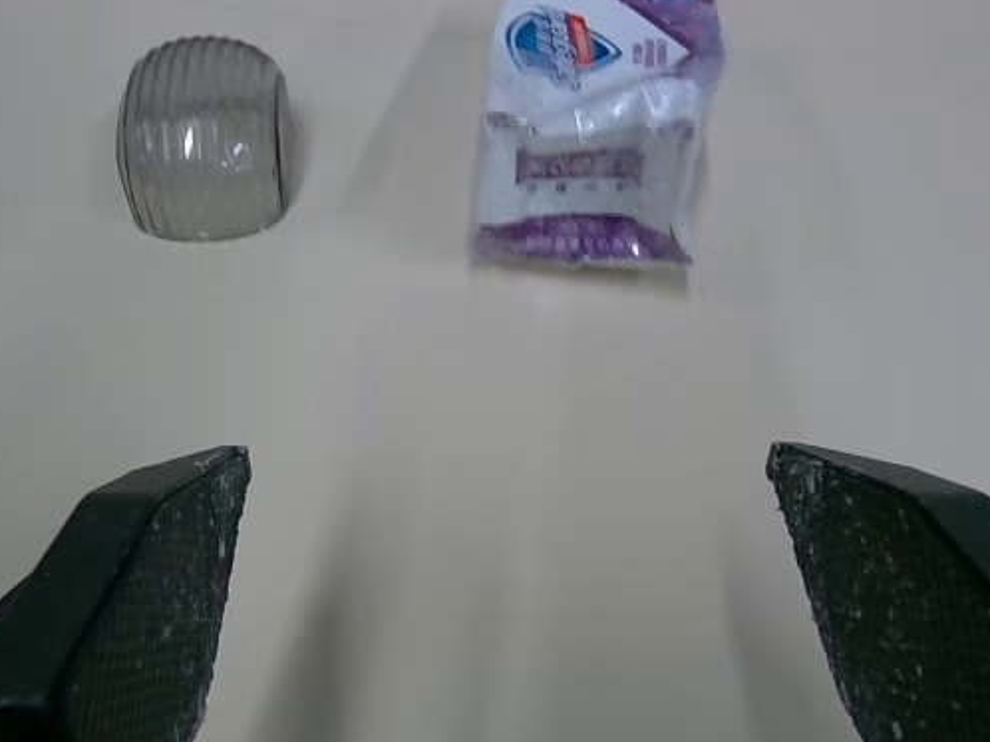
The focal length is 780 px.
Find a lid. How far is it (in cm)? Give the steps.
Pixel: (207, 164)
Opposite edges: (204, 36), (204, 241)
Span in pixels = 241 - 36 = 205 px
Physical span ≈ 5.5 cm
Depth = focal length * physical span / span in pixels = 780 * 5.5 / 205 = 20.9 cm
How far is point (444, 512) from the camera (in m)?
0.158
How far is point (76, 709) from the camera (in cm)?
5.8
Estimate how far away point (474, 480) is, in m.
0.164
